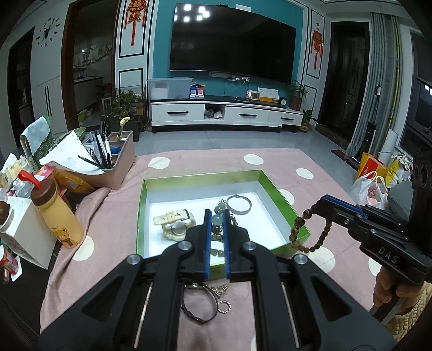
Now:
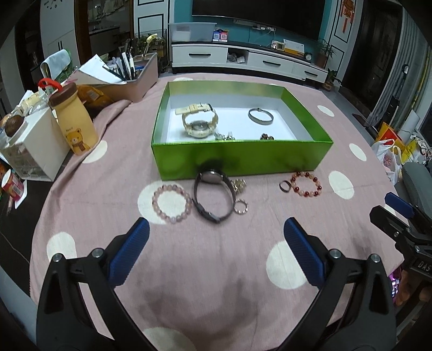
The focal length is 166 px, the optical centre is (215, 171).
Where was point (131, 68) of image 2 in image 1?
[108, 154]
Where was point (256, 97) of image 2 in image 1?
[233, 184]
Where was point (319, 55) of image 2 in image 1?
[293, 97]
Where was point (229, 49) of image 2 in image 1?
[206, 104]
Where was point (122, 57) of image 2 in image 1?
[98, 140]
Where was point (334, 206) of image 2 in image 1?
hidden
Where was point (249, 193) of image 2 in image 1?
[231, 293]
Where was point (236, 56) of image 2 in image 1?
[214, 112]
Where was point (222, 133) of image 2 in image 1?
hidden
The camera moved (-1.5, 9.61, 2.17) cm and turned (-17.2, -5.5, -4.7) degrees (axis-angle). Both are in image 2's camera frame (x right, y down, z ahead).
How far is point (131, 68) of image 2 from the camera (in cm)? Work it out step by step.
In image 1: (108, 154)
Lens distortion: too large to triangulate
Depth: about 33.7 cm
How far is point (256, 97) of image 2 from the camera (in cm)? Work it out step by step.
In image 1: (233, 184)
Lens distortion: too large to triangulate
Depth: about 36.3 cm
